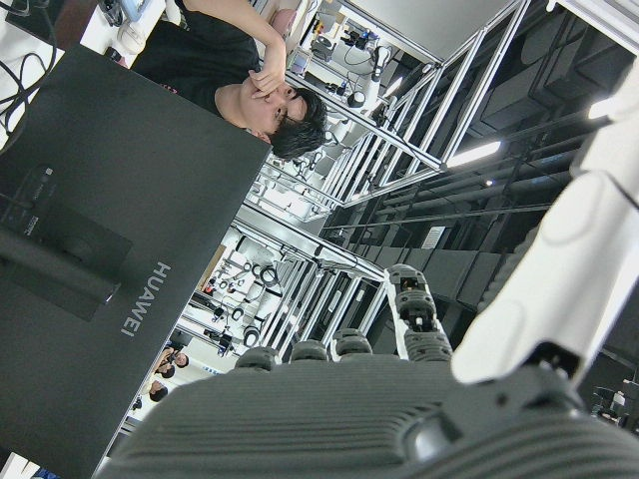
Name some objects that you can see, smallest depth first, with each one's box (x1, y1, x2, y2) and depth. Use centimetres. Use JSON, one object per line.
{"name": "black cable", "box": [0, 2, 57, 156], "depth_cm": 61.4}
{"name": "black computer monitor", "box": [0, 47, 270, 479], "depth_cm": 62.4}
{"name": "white computer mouse", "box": [117, 21, 146, 55], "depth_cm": 100.6}

